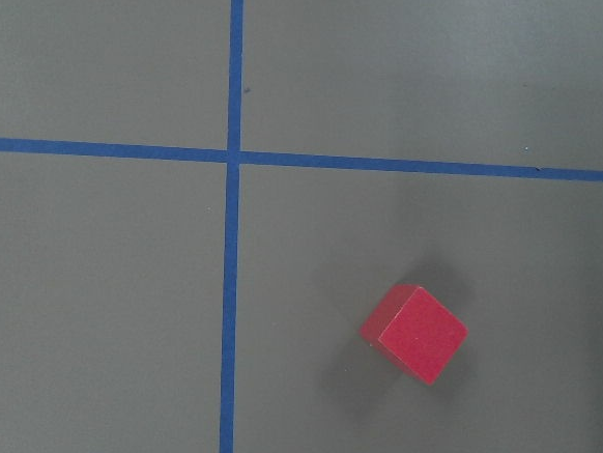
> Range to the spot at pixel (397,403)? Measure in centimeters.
38.5 cm
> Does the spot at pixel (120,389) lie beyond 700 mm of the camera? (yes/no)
No
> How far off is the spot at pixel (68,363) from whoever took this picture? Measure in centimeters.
34.7 cm
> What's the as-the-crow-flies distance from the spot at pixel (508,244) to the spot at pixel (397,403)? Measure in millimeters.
165 mm
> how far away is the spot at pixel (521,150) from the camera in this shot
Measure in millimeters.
425 mm
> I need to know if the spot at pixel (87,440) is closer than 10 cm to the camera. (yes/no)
No
